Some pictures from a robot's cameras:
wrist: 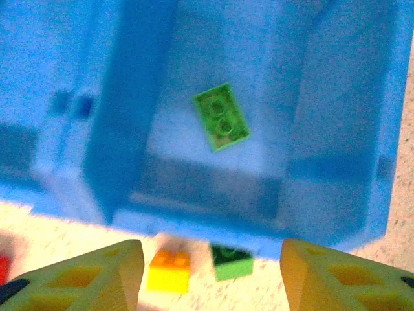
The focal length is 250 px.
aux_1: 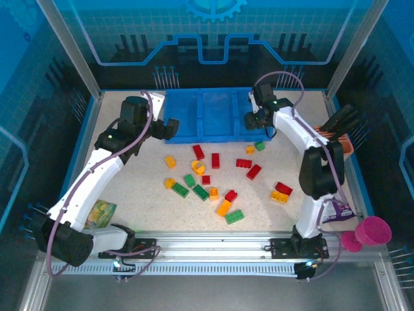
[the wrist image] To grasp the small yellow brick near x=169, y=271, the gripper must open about 0.031 m.
